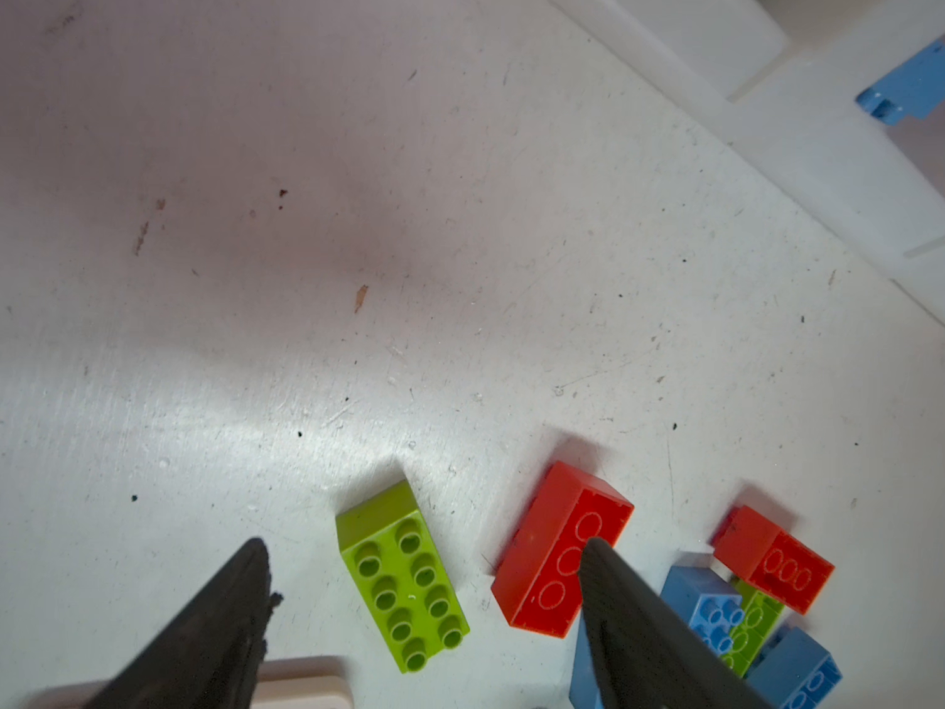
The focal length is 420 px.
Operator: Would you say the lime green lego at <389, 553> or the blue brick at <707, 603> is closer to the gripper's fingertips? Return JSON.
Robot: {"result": "lime green lego"}
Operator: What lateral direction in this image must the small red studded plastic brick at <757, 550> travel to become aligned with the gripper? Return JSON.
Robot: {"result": "left"}
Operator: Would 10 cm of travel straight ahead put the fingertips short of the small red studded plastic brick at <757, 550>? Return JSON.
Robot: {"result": false}
